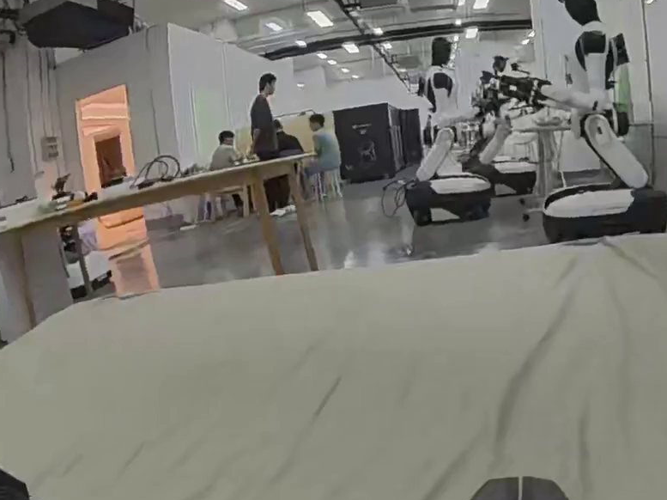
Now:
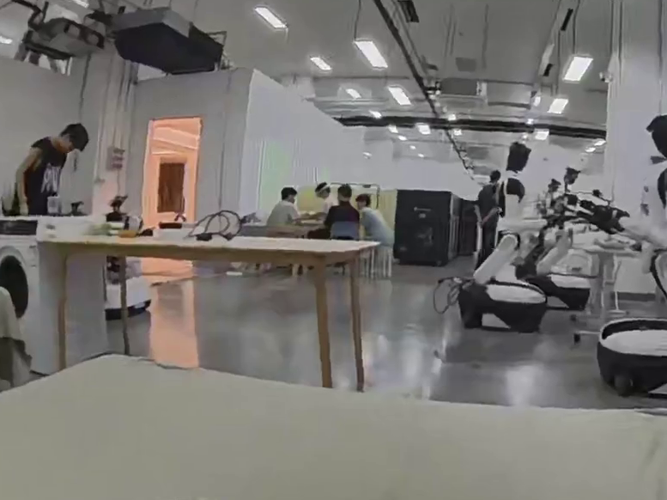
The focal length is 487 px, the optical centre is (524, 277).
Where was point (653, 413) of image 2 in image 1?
[575, 244]
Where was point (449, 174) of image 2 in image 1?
[385, 89]
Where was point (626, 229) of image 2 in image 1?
[549, 98]
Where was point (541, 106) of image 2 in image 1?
[466, 5]
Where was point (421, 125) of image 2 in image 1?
[348, 45]
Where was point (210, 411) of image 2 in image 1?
[166, 316]
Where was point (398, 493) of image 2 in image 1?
[328, 331]
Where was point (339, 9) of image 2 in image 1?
out of view
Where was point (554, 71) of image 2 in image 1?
out of view
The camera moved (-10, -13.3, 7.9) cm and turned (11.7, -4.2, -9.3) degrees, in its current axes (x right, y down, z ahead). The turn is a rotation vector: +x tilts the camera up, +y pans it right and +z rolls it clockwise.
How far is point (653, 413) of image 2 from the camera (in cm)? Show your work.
In image 1: (575, 244)
Lens distortion: too large to triangulate
Estimated depth ≈ 111.5 cm
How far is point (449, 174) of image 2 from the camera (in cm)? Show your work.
In image 1: (385, 89)
Lens distortion: too large to triangulate
Estimated depth ≈ 820.2 cm
